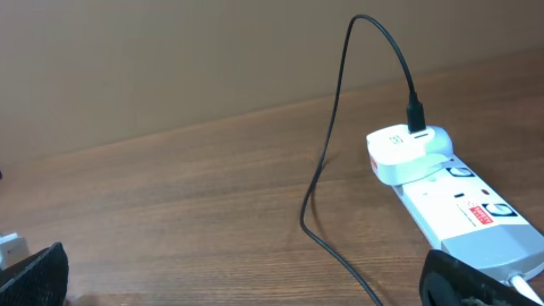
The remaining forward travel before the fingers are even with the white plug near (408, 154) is 0.210 metres.
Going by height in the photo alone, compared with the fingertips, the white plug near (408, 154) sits higher.
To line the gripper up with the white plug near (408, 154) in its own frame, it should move 0.140 metres to the right and 0.079 metres down.
